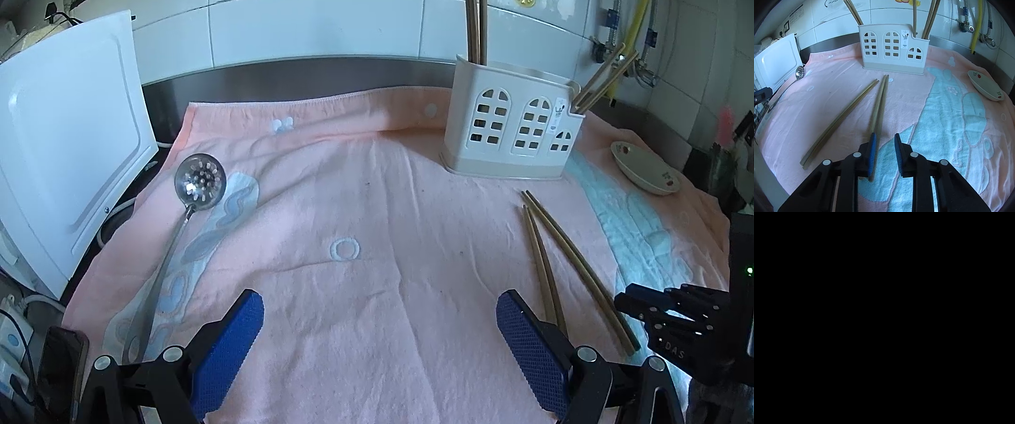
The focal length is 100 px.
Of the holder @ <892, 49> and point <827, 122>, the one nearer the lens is point <827, 122>.
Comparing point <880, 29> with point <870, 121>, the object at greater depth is point <880, 29>.
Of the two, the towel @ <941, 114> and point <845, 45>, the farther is point <845, 45>.
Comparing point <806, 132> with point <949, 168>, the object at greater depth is point <806, 132>.
